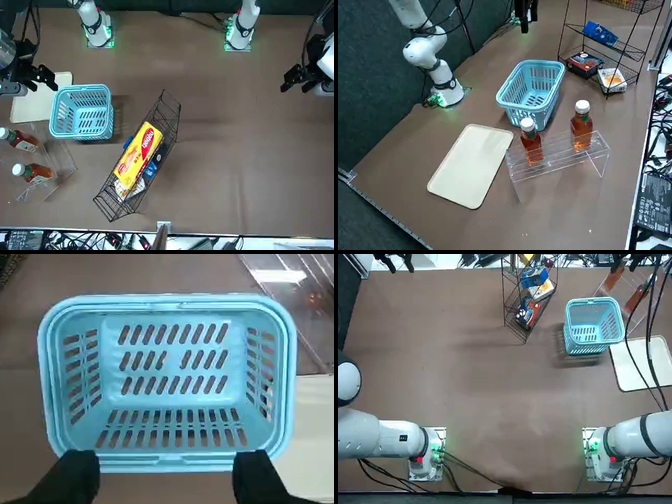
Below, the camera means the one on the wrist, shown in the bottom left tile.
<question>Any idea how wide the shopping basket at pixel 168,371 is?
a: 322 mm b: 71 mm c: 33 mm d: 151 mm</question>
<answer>a</answer>
